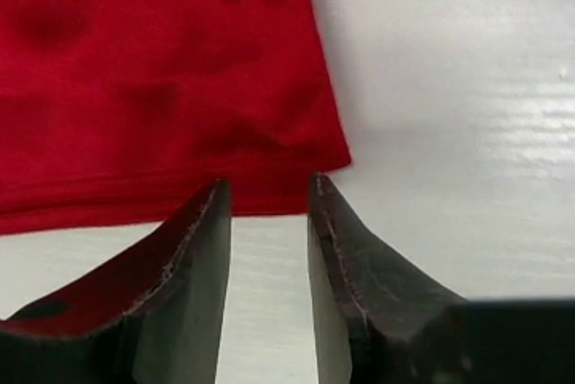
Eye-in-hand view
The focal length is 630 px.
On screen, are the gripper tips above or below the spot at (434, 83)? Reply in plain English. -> In the frame, the gripper tips are below the spot at (434, 83).
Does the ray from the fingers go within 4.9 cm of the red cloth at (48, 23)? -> no
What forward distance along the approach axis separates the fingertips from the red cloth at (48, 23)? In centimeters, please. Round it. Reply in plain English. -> Counting only the direction the gripper points, the red cloth at (48, 23) is ahead of the jaw tips by 6 cm.
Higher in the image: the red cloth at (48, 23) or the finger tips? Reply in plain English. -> In the image, the red cloth at (48, 23) appears higher than the finger tips.
